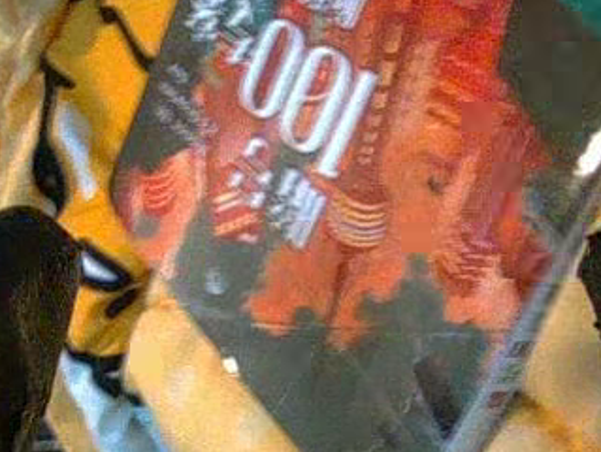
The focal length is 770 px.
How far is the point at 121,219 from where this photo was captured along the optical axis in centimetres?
22.7

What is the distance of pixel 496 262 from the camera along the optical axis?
0.118 metres

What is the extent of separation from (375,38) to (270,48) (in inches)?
1.46

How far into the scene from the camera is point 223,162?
184 millimetres

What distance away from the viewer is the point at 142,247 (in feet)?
0.698

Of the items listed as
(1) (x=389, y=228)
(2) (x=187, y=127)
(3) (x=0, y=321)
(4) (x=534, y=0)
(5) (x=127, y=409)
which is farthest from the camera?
(5) (x=127, y=409)

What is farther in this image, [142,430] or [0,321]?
[142,430]

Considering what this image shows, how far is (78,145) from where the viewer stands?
253mm

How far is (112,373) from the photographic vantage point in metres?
0.243

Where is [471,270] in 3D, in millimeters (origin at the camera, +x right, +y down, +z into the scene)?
(27, 7, 122)

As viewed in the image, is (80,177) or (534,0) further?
(80,177)

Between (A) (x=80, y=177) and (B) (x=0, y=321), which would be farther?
(A) (x=80, y=177)

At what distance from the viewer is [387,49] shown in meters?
0.137

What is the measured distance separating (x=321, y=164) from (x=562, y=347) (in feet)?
0.202

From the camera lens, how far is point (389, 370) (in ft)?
0.445

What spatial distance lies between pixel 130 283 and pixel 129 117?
2.06 inches

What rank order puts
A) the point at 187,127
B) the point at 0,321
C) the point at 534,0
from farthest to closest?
the point at 187,127 > the point at 534,0 > the point at 0,321

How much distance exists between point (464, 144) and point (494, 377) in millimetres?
36

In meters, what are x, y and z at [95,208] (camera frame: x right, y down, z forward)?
(-0.066, -0.006, 0.245)

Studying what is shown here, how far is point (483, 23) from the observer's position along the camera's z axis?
11.9 cm

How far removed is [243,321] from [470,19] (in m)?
0.084

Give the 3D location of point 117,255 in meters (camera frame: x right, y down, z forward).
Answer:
(-0.056, 0.009, 0.235)

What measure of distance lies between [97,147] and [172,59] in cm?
5.5
